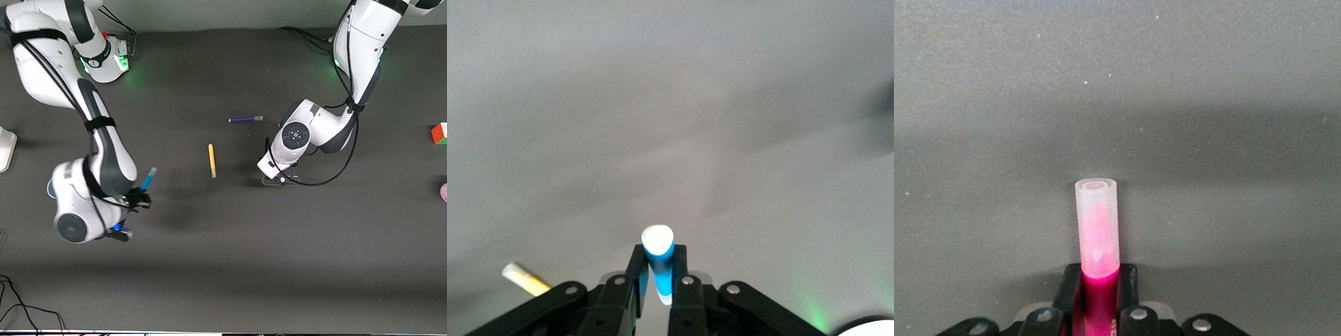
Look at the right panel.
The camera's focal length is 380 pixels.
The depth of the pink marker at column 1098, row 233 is 139 mm.
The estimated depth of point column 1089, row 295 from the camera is 147 mm.
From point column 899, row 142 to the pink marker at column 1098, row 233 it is 79 mm.
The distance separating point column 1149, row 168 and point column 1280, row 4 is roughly 73 mm.
